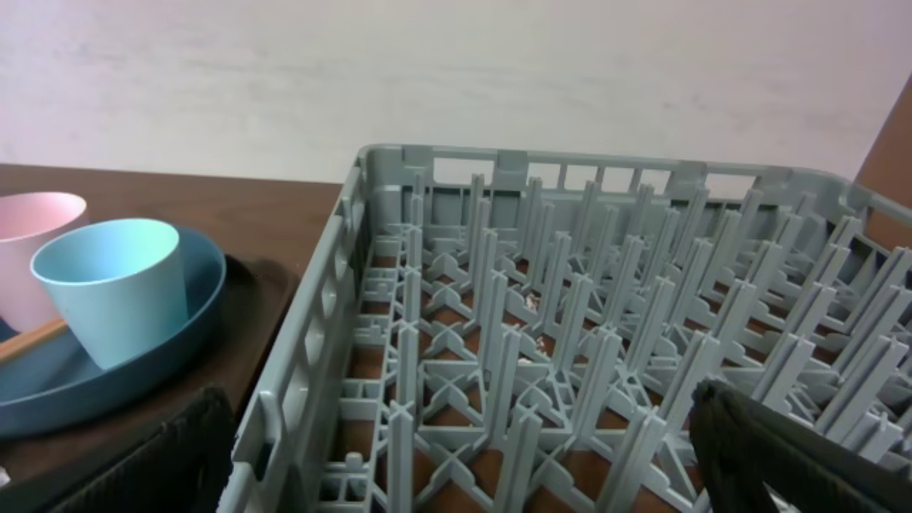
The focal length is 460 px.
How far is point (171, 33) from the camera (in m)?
0.521
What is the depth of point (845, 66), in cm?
53.1
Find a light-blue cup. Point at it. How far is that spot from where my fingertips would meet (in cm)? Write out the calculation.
Where the fingertips would meet: at (450, 424), depth ≈ 9.5 cm
Light-blue cup: at (121, 289), depth ≈ 26.2 cm
Ahead = object depth - fingertip depth = 26.2 - 9.5 = 16.7 cm
Right of the fingertips ≈ -18.9 cm
Down from the fingertips ≈ -1.5 cm
Distance = sqrt(ahead^2 + right^2 + down^2) = sqrt(16.7^2 + (-18.9)^2 + (-1.5)^2) = 25.3 cm
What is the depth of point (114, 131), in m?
0.579
